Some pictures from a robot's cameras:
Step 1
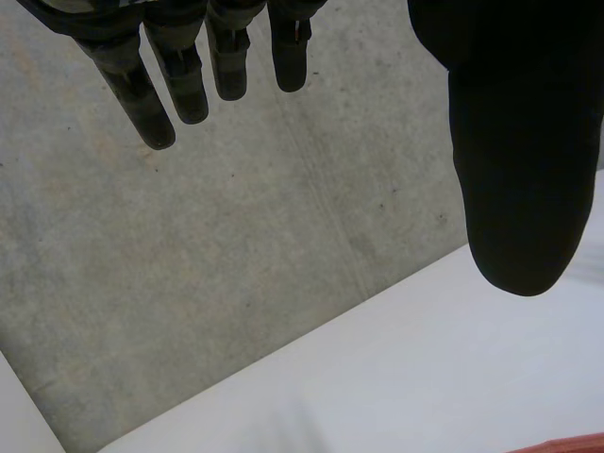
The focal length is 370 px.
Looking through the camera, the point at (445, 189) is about 0.755 meters away.
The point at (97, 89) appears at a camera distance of 0.573 meters.
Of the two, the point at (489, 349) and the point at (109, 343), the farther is the point at (109, 343).
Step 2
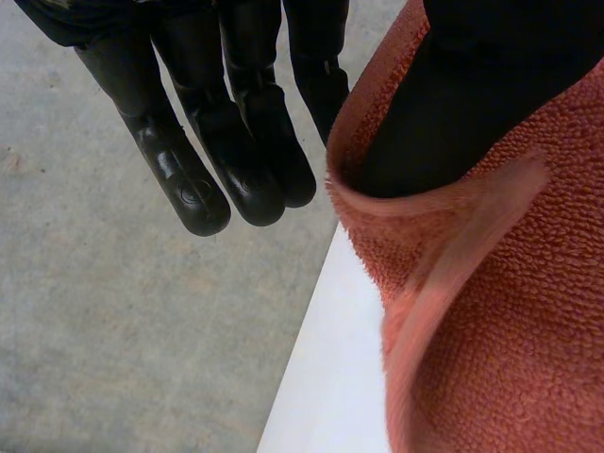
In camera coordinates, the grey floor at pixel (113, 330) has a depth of 0.464 meters.
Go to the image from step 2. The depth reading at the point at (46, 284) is 0.448 meters.
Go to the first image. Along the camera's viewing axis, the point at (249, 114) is 0.640 meters out.
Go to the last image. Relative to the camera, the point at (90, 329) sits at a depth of 0.458 meters.
